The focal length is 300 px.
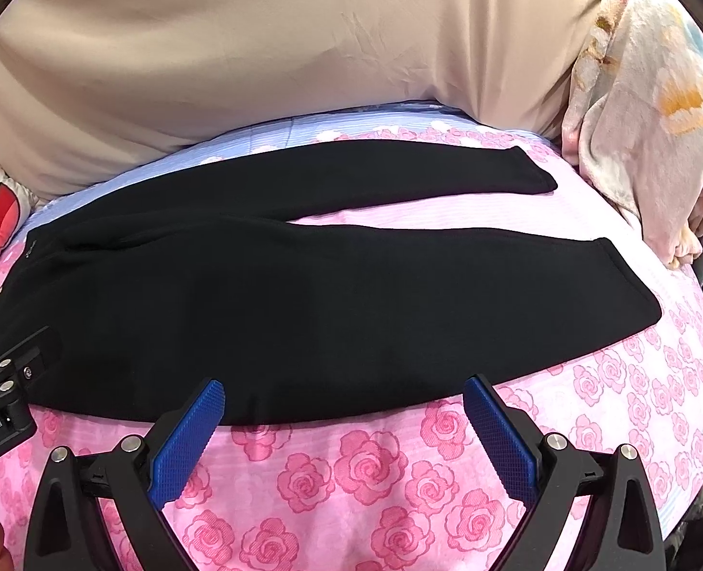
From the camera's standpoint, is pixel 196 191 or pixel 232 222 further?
pixel 196 191

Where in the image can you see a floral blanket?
(642, 118)

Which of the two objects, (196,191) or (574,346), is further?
(196,191)

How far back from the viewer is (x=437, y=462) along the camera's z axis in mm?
129

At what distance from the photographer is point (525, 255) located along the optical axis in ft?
0.72

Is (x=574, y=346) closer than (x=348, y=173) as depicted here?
Yes

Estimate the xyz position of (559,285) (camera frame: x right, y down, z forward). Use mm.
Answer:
(169, -1, 200)

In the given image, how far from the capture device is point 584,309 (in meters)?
0.18

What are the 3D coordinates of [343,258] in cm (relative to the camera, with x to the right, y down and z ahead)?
(-0.6, -1.9, 21.7)

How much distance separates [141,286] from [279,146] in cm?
30.9

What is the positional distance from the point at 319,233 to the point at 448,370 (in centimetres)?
14.2

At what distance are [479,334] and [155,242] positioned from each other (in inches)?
10.64

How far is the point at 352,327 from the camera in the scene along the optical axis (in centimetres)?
18.0

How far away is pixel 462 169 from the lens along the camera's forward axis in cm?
32.7

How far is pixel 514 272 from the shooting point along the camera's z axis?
0.21 m

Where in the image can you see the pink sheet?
(367, 479)

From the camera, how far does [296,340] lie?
6.85 inches

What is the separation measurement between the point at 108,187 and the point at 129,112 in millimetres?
164

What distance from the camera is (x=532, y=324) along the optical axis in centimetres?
17.9
